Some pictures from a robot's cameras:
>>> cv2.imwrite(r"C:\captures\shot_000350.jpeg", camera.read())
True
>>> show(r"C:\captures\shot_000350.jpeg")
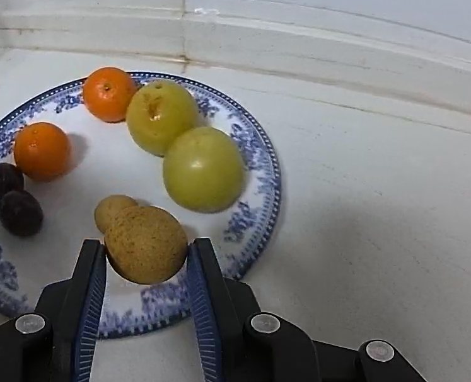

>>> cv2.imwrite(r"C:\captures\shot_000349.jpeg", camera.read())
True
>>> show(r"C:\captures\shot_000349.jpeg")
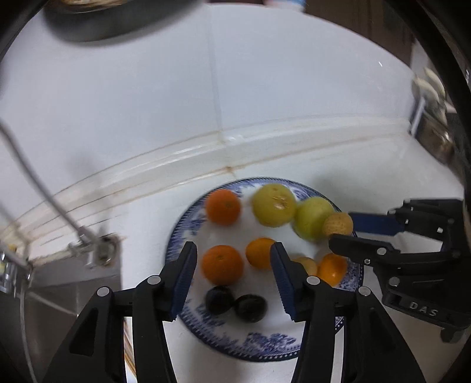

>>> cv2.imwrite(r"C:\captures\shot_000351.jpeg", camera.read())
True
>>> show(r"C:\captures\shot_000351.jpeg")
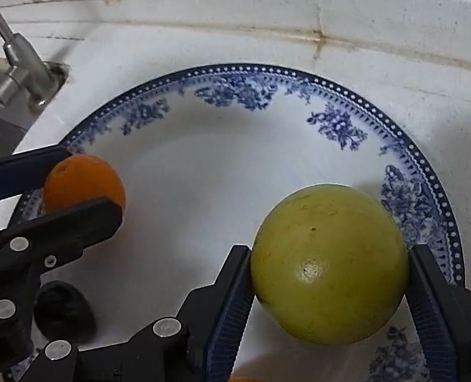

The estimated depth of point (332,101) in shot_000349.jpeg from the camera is 25.4 centimetres.
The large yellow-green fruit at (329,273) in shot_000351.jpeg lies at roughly 9.6 centimetres from the camera.
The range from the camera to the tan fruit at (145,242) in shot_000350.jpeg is 11.1 centimetres.
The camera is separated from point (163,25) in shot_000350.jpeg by 30.7 centimetres.
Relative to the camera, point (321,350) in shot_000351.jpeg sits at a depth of 12.4 centimetres.
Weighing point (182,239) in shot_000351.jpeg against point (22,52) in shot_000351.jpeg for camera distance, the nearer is point (182,239) in shot_000351.jpeg.
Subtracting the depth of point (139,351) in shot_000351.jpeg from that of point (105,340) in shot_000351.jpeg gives 7.2 centimetres.
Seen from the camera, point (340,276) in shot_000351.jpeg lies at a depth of 9.5 centimetres.
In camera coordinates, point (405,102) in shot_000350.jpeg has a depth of 31.0 centimetres.
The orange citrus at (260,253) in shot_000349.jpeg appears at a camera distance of 15.1 centimetres.
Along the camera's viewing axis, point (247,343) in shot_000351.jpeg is 13.4 centimetres out.
